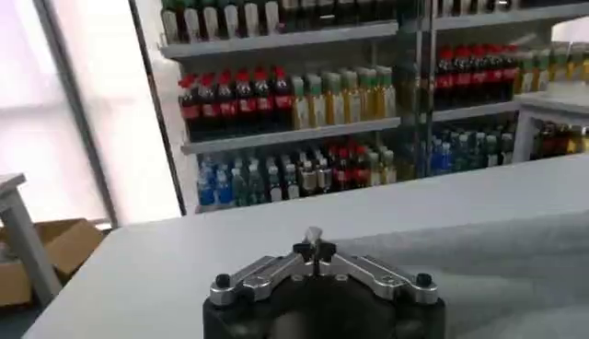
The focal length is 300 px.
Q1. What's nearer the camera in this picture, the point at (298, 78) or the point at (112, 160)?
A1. the point at (298, 78)

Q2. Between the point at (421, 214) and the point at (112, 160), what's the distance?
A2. 1.879 m

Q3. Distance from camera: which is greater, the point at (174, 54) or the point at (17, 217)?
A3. the point at (174, 54)

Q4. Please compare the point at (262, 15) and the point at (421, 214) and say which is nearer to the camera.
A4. the point at (421, 214)

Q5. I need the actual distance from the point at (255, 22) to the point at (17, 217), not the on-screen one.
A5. 0.944 m

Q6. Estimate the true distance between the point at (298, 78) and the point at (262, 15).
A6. 0.265 m

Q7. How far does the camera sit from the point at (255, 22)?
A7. 1.110 m

